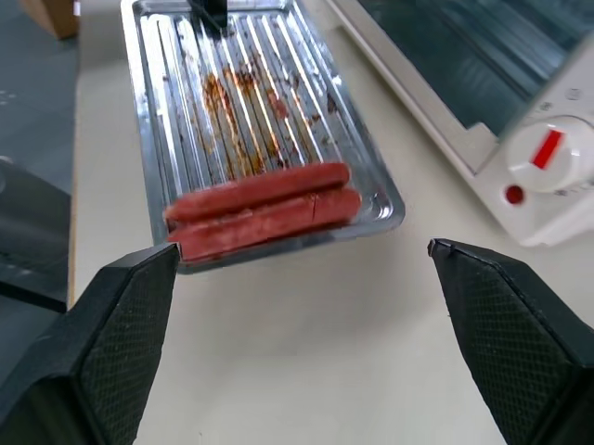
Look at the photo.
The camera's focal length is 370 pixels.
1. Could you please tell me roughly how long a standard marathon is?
About 42 kilometres.
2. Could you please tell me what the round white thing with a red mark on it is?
It is a control knob on the front of the appliance.
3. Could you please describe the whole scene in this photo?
A ridged metal tray with two reddish sausages and some brown residue rests on a pale surface. To its right is part of a light-coloured appliance with a dark window and a round control knob. Two black gripper fingers reach in from the lower corners.
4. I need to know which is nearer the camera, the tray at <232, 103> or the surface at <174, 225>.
the surface at <174, 225>
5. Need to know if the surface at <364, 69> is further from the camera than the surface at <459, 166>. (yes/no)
yes
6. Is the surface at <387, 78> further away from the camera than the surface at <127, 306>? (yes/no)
yes
